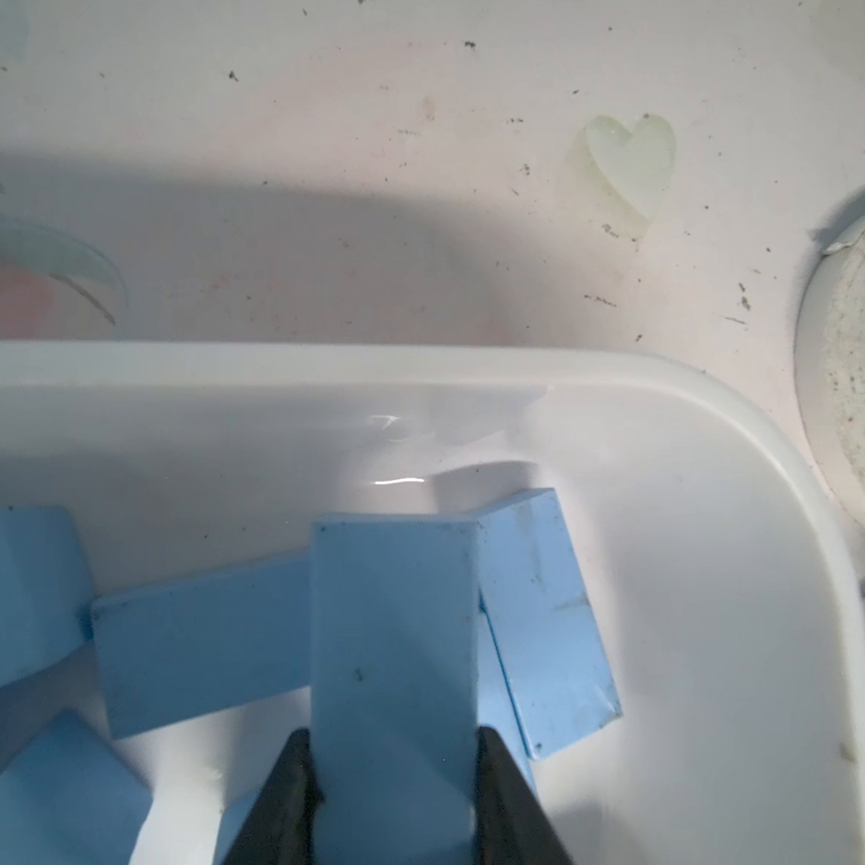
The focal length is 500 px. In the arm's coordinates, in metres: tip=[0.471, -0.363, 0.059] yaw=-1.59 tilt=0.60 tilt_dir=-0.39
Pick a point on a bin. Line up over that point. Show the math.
Bin: pixel (791, 484)
Spot straight below the gripper: (394, 734)
Error right in the image ≈ 0.070 m
Error up in the image ≈ 0.044 m
Image right, in the arm's axes = (cos(yaw), sin(yaw)) = (cos(-1.59), sin(-1.59)) = (-0.019, -1.000)
Image up, in the arm's axes = (-sin(yaw), cos(yaw)) = (1.000, -0.019)
Move = error right × image right + error up × image up = 0.070 × (-0.019, -1.000) + 0.044 × (1.000, -0.019) = (0.043, -0.071) m
New position = tip + move = (0.471, -0.363) + (0.043, -0.071) = (0.514, -0.434) m
Length of the move = √(0.043² + (-0.071)²) = 0.083 m
Already lined up (within 0.02 m)? 0.083 ≥ 0.02, so no
